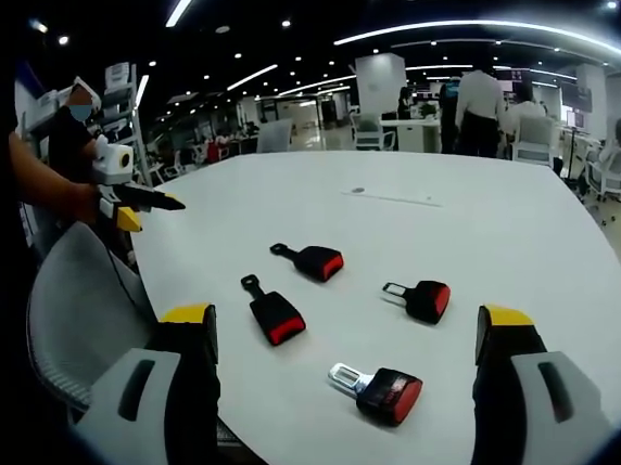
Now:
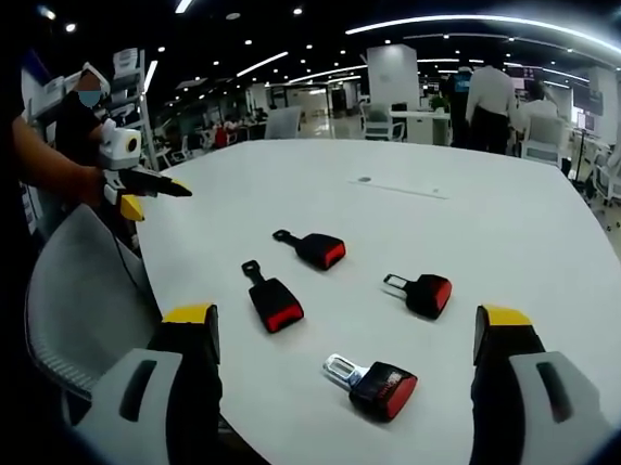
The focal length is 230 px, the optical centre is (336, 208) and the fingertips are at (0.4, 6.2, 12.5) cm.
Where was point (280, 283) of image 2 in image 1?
[280, 296]
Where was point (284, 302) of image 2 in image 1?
[286, 315]
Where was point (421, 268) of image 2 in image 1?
[417, 274]
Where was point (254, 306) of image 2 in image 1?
[256, 319]
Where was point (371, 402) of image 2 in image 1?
[377, 407]
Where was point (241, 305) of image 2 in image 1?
[242, 317]
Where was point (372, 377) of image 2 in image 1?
[378, 383]
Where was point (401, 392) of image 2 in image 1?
[407, 397]
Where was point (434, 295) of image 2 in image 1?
[434, 300]
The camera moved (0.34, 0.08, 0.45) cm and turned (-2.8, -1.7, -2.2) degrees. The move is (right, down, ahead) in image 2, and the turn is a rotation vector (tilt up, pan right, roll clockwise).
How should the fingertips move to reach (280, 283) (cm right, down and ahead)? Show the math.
In image 1: (280, 296)
Lens distortion: small
Corrected for the turn = (280, 296) rotated by (2.8, 1.7, 2.2) degrees = (285, 281)
Shift in x = 285 − 280 = 5 px, too small to triangulate
Depth by eye ≈ 28.2 cm
Right of the camera ≈ -7.3 cm
Down from the camera ≈ 9.8 cm
Offset = (right, down, depth) − fingertips = (-7.3, 9.8, 28.2) − (0.4, 6.2, 12.5) = (-7.7, 3.6, 15.7) cm
Between the fingers? no
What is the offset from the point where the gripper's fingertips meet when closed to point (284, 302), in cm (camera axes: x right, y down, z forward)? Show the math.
In image 1: (286, 315)
Lens distortion: small
Corrected for the turn = (286, 315) rotated by (2.8, 1.7, 2.2) degrees = (290, 299)
Shift in x = 290 − 284 = 6 px, too small to triangulate
Depth by eye ≈ 24.9 cm
Right of the camera ≈ -6.1 cm
Down from the camera ≈ 11.2 cm
Offset = (right, down, depth) − fingertips = (-6.1, 11.2, 24.9) − (0.4, 6.2, 12.5) = (-6.5, 5.0, 12.4) cm
Between the fingers? no
